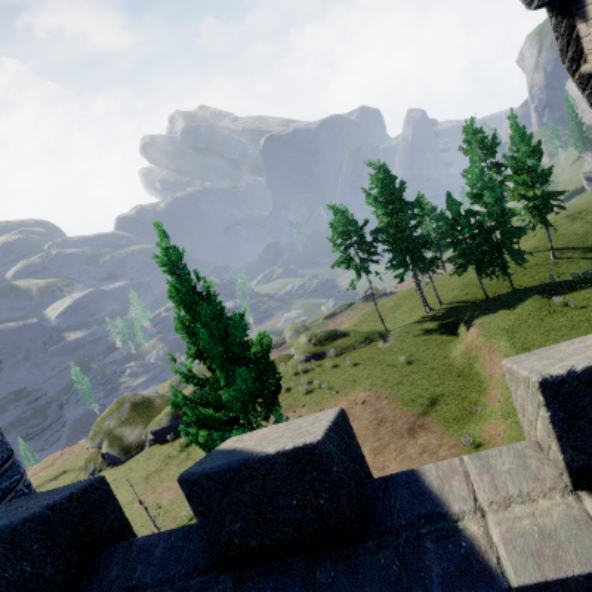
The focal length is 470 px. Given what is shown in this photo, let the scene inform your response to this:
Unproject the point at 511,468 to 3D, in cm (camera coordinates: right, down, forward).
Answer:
(181, 142, 436)

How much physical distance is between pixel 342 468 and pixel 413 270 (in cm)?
3730

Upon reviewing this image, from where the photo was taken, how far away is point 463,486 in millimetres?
4373

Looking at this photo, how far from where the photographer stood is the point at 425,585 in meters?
3.72

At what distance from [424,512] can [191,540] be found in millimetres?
2318

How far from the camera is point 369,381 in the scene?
3474 centimetres

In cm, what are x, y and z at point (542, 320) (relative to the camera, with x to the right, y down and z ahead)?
(1429, 119, 2894)

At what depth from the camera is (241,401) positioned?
10.6 meters

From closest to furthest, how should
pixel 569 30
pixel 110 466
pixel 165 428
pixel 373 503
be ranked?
pixel 373 503 → pixel 569 30 → pixel 165 428 → pixel 110 466

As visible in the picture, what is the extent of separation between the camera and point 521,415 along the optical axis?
4872 millimetres

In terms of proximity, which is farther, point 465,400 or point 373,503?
point 465,400

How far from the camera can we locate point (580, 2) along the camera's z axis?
490 centimetres

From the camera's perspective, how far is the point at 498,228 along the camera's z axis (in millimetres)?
36478

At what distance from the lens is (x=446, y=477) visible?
14.9 feet

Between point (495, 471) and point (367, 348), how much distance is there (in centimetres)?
3506

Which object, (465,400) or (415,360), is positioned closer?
(465,400)

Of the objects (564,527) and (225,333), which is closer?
(564,527)

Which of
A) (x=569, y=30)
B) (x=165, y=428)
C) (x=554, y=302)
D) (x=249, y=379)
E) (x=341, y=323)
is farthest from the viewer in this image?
(x=341, y=323)

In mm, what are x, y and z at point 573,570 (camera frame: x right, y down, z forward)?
(1787, 1747, 3442)

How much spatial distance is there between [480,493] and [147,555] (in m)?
3.28

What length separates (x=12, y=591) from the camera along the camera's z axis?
15.9 feet

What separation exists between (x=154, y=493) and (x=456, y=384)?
23.3 meters

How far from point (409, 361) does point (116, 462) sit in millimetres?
29931
